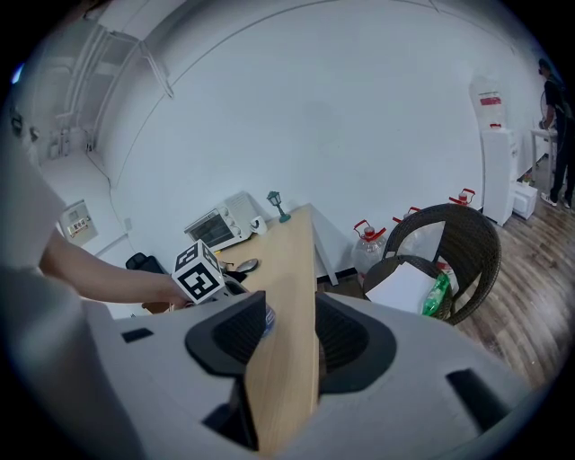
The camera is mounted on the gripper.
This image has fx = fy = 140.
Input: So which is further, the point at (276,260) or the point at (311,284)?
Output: point at (276,260)
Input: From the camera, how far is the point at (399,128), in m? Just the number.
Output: 0.594
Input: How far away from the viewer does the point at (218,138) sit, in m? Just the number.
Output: 0.773
